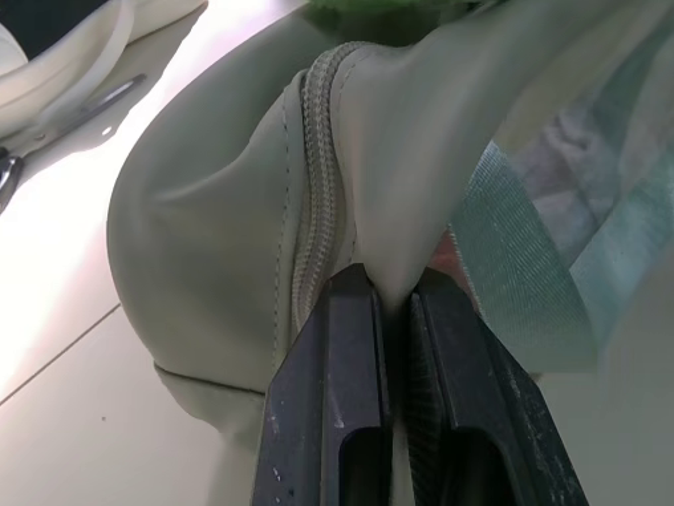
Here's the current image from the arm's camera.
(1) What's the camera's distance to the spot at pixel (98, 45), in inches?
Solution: 14.0 inches
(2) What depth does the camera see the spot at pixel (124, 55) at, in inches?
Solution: 15.3 inches
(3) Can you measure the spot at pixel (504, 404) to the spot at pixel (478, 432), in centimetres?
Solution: 0.5 centimetres
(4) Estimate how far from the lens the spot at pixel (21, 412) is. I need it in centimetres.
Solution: 22.9 centimetres
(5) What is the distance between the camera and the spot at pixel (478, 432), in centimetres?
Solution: 6.2 centimetres
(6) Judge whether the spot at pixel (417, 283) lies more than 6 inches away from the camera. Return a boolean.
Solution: false
